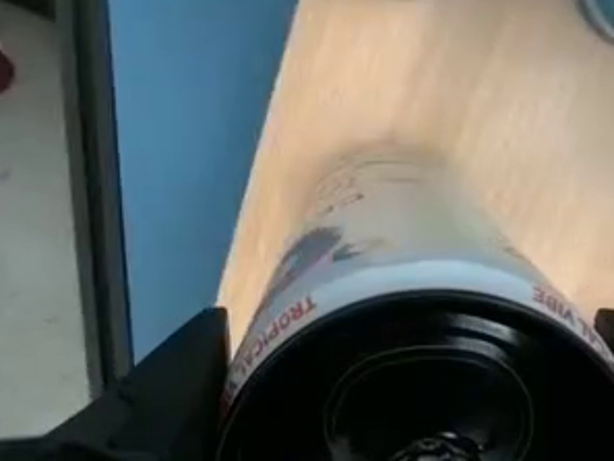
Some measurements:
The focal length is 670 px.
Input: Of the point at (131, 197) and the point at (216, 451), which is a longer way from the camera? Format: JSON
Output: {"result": "point at (131, 197)"}
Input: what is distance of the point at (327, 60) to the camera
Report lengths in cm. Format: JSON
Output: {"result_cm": 21.8}
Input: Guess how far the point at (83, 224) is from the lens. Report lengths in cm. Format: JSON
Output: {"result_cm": 25.6}
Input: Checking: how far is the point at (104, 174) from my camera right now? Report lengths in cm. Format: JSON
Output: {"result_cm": 25.3}
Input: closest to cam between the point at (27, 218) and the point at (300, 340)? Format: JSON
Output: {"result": "point at (300, 340)"}
